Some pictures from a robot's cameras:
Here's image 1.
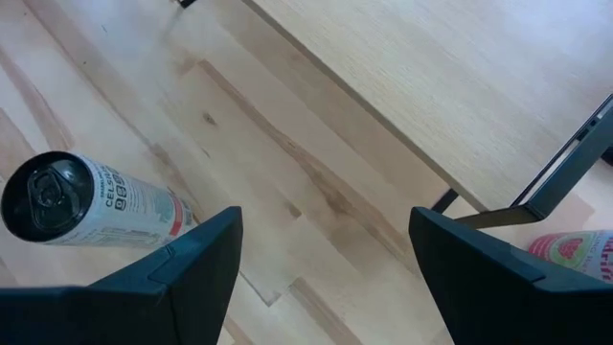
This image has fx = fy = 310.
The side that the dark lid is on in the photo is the left.
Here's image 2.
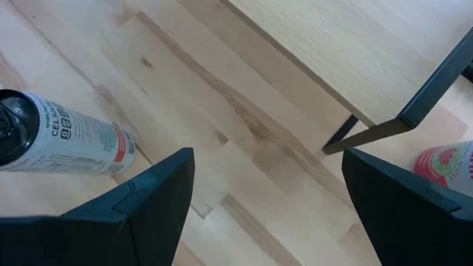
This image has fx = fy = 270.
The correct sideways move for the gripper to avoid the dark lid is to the right.
